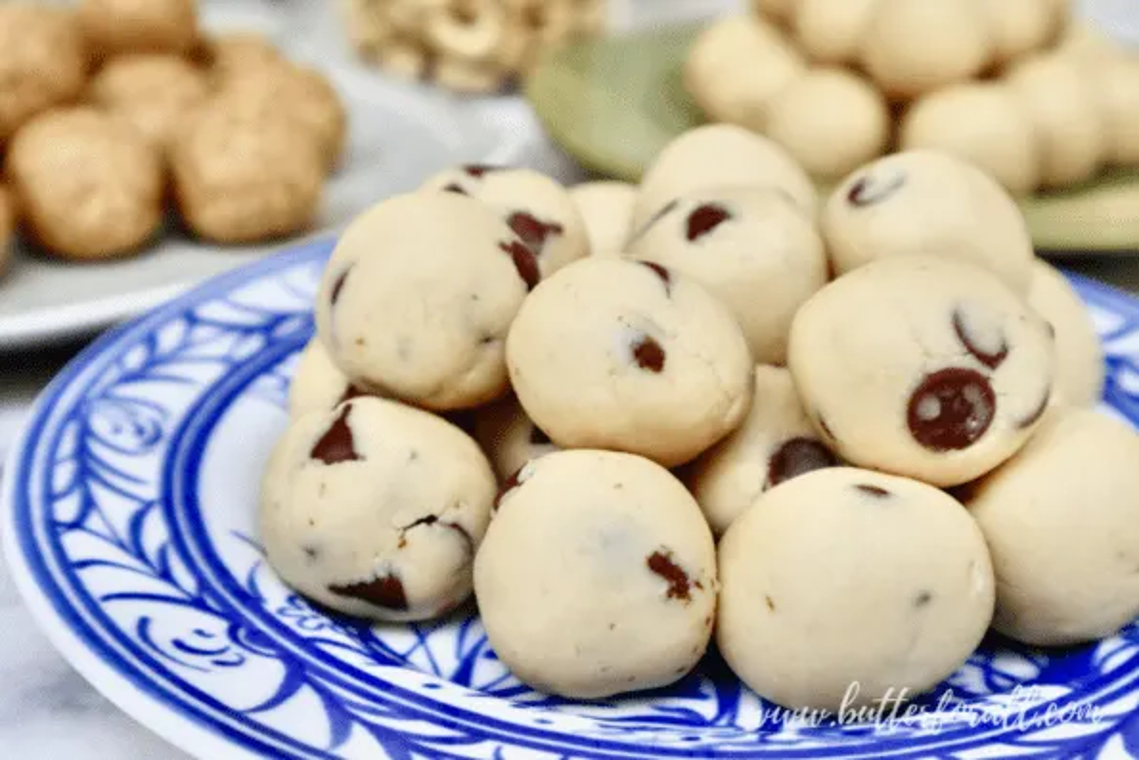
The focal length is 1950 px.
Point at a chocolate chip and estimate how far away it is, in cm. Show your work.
Position in the image: (952, 410)
Opposite edges: (912, 435), (988, 383)
Apparent size = sqrt((988 - 912)^2 + (435 - 383)^2) = 92 px
True size ≈ 1.1 cm
Distance = focal length * true size / apparent size = 1950 * 1.1 / 92 = 23.3 cm
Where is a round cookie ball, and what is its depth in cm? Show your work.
Position in the image: (850, 590)
Opposite edges: (716, 617), (990, 563)
Apparent size = sqrt((990 - 716)^2 + (617 - 563)^2) = 279 px
True size ≈ 3.3 cm
Distance = focal length * true size / apparent size = 1950 * 3.3 / 279 = 23.1 cm
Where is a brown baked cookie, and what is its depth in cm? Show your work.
Position in the image: (87, 182)
Opposite edges: (22, 129), (150, 238)
Apparent size = sqrt((150 - 22)^2 + (238 - 129)^2) = 168 px
True size ≈ 3.1 cm
Distance = focal length * true size / apparent size = 1950 * 3.1 / 168 = 36.0 cm
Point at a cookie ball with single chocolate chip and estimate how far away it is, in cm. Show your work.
Position in the image: (596, 577)
Opposite edges: (569, 452), (623, 692)
Apparent size = sqrt((623 - 569)^2 + (692 - 452)^2) = 246 px
True size ≈ 2.9 cm
Distance = focal length * true size / apparent size = 1950 * 2.9 / 246 = 23.0 cm
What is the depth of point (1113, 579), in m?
0.238
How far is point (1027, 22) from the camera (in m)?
0.401
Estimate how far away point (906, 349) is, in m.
0.237
